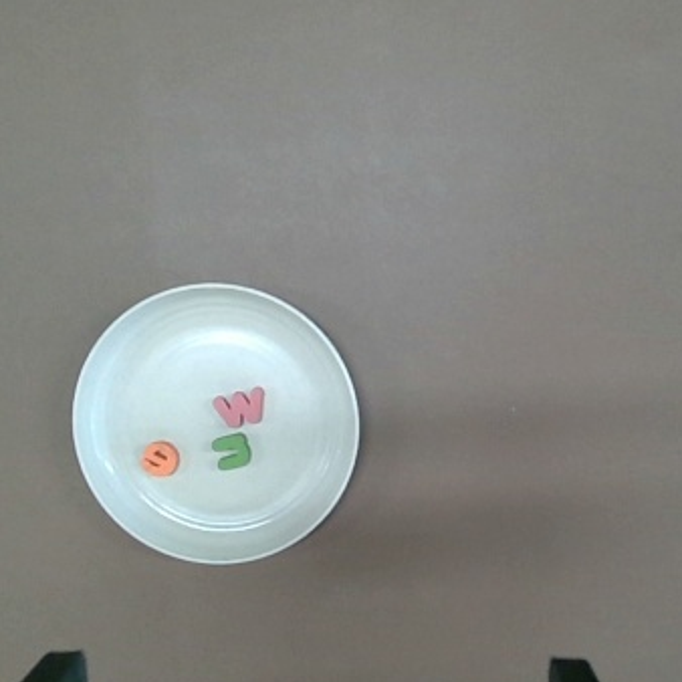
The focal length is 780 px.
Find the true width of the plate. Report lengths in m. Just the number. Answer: 0.197
